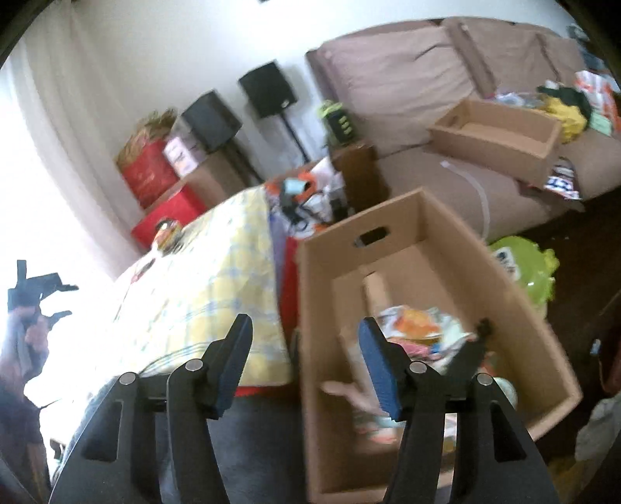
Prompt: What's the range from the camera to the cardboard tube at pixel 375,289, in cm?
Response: ~35.2 cm

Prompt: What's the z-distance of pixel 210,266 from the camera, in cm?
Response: ~29.8 cm

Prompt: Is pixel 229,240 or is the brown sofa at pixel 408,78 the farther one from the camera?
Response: The brown sofa at pixel 408,78

